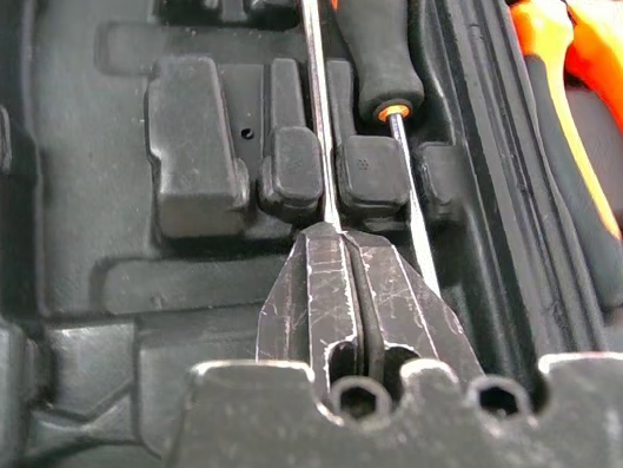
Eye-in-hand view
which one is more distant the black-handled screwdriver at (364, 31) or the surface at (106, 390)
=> The black-handled screwdriver at (364, 31) is the farther one.
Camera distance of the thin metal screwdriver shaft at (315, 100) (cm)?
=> Estimated at 12.8 centimeters.
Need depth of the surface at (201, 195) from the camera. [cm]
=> Looks like 11.1 centimeters.
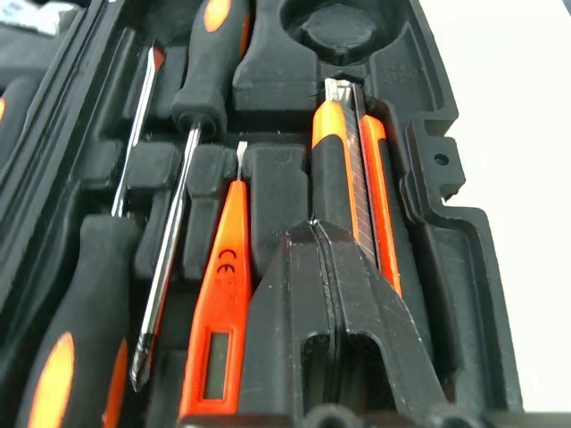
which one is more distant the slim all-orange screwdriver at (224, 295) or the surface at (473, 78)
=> The surface at (473, 78) is the farther one.
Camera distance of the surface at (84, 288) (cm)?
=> Estimated at 10.4 centimeters.
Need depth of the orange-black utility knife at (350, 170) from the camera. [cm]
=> Looks like 12.2 centimeters.
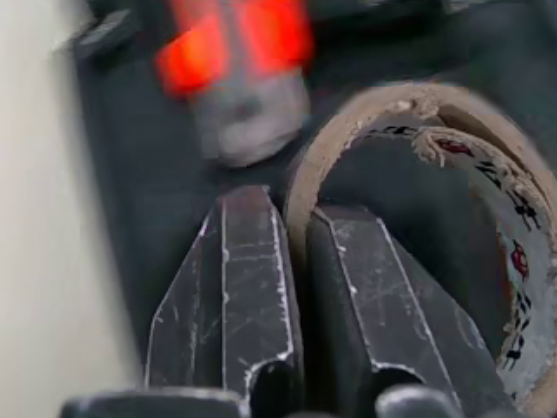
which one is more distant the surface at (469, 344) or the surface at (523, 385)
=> The surface at (523, 385) is the farther one.
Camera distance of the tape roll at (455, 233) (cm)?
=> Estimated at 11.9 centimeters.
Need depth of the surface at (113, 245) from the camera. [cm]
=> Looks like 13.3 centimeters.
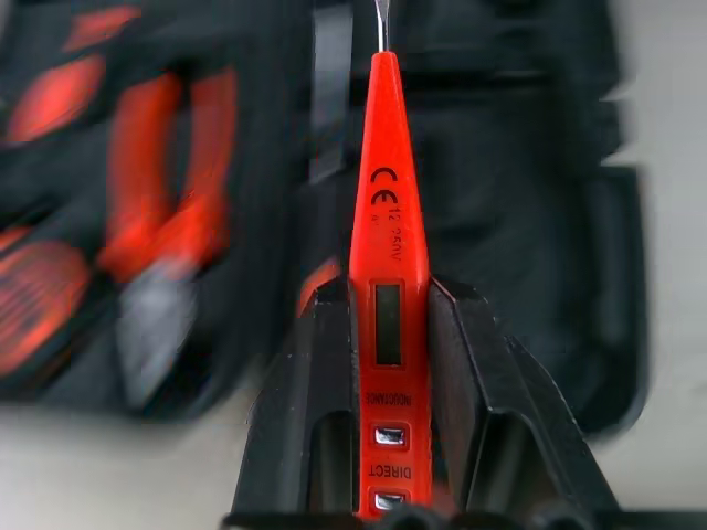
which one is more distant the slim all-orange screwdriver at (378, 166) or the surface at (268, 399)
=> The slim all-orange screwdriver at (378, 166) is the farther one.
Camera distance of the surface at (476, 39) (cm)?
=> Estimated at 19.1 centimeters.
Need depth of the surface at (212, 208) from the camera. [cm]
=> Looks like 18.2 centimeters.
